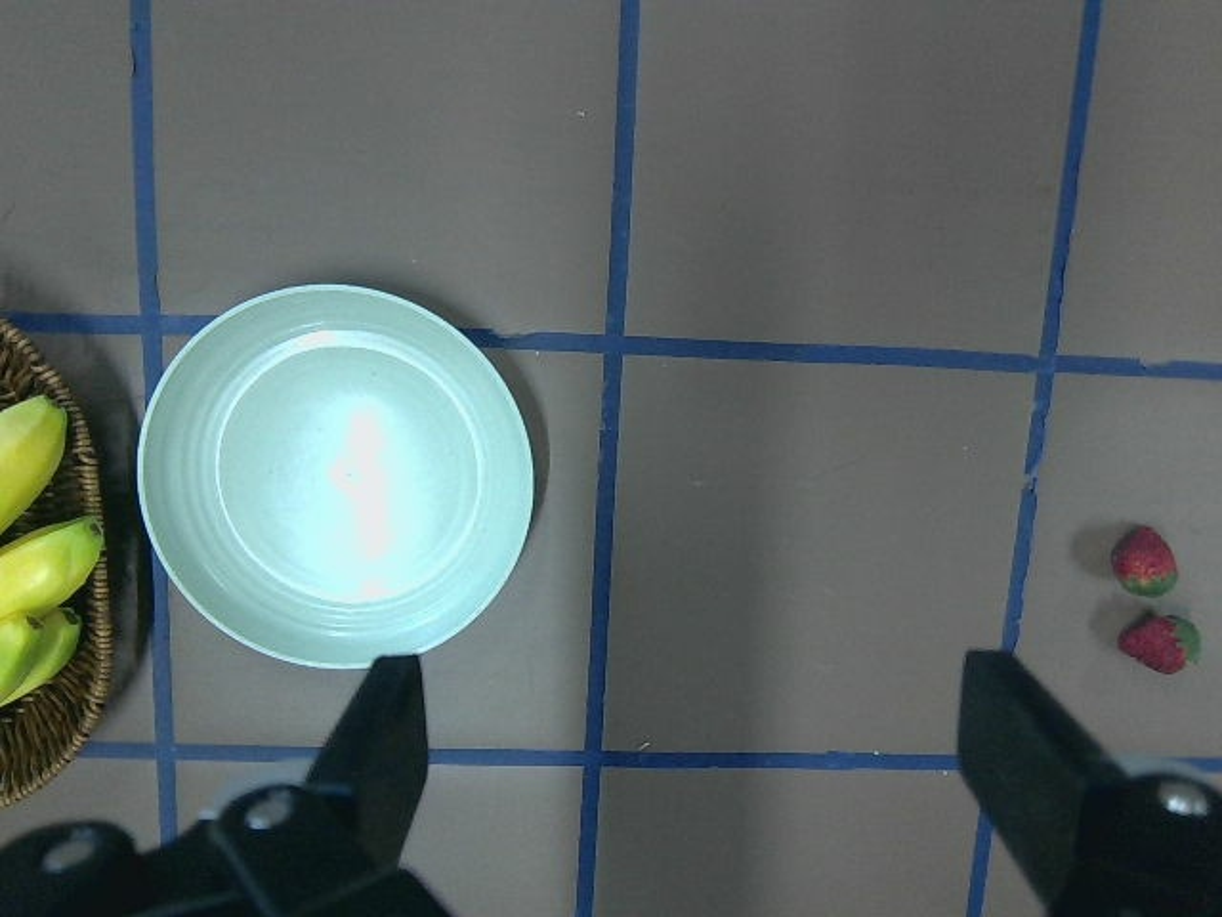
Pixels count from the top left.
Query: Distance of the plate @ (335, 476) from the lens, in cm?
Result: About 46.7 centimetres.
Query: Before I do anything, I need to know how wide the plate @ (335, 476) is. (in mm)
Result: I'd put it at 194 millimetres.
